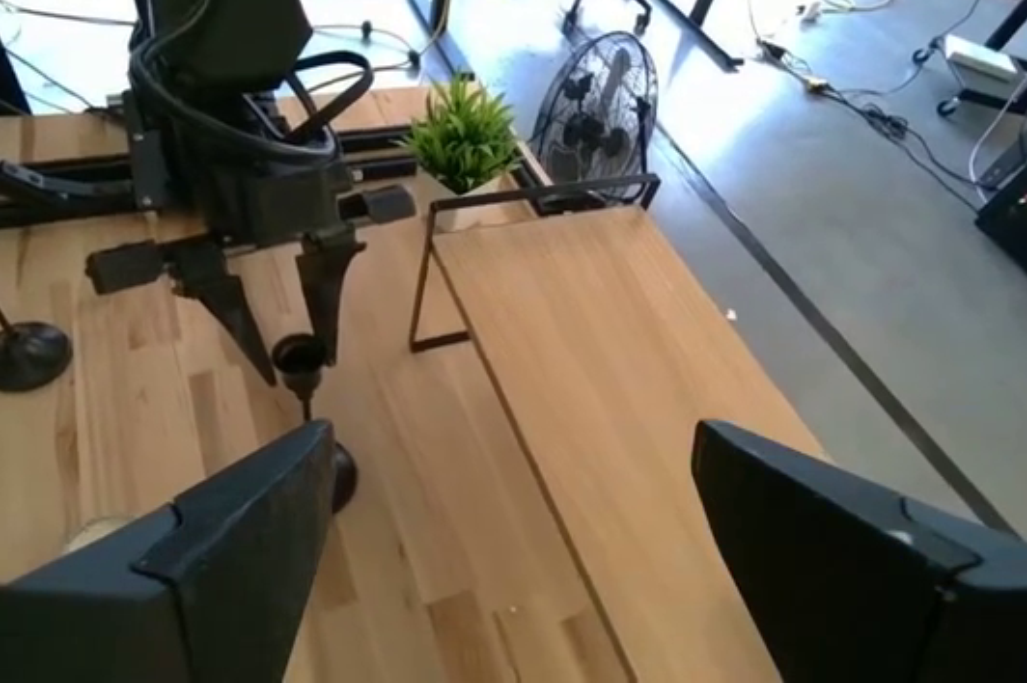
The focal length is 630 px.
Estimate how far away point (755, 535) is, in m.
0.088
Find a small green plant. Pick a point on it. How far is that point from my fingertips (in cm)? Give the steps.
Where the fingertips would meet: pixel (528, 442), depth ~ 10.9 cm
Small green plant: pixel (462, 141), depth ~ 60.8 cm
Forward = object depth - fingertip depth = 60.8 - 10.9 = 49.9 cm
Right of the fingertips ~ -1.6 cm
Down from the fingertips ~ -20.7 cm
Straight-line distance = sqrt(forward**2 + right**2 + down**2) = sqrt(49.9**2 + (-1.6)**2 + (-20.7)**2) = 54.0 cm
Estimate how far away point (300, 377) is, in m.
0.376
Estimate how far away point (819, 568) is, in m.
0.075
